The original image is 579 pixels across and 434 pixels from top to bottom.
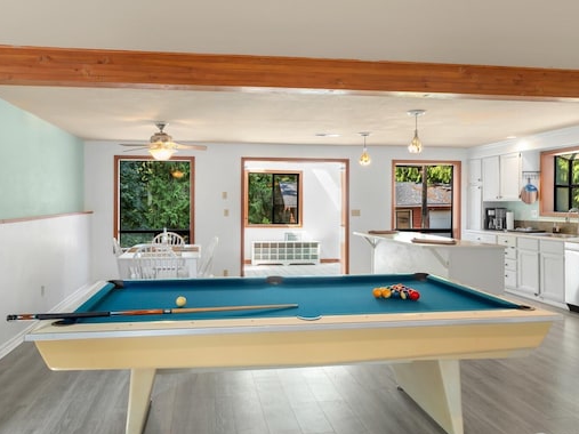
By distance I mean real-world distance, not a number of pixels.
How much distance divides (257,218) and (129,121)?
5215 millimetres

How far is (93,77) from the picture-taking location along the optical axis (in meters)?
2.68

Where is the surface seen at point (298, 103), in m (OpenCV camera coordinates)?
(0.08, -1.10, 4.14)

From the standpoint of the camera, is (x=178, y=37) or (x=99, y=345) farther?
(x=178, y=37)

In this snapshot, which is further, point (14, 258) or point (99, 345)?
point (14, 258)

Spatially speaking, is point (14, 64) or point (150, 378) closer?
point (150, 378)

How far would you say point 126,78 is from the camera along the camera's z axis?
272 centimetres

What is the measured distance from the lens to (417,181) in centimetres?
857

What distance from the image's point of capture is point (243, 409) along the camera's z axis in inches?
106

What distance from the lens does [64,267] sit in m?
5.20

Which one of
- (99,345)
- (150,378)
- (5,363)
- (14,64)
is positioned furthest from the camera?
(5,363)

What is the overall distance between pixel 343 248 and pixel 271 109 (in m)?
3.54

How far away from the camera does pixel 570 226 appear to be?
19.8ft

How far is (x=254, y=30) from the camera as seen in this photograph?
2408mm

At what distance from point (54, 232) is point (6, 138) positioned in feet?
4.46

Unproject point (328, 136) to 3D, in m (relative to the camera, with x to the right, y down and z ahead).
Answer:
(0.56, -1.17, 6.24)

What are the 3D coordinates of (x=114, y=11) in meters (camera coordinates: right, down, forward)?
(-0.89, -1.05, 2.15)

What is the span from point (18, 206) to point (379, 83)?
3.51 meters

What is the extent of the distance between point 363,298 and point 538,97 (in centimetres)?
205

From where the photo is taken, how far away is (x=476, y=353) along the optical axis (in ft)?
7.10

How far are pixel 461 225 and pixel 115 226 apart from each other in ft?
19.3

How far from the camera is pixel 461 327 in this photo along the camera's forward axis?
2.10 m

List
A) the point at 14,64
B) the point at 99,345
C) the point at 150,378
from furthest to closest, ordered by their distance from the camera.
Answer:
the point at 14,64
the point at 150,378
the point at 99,345
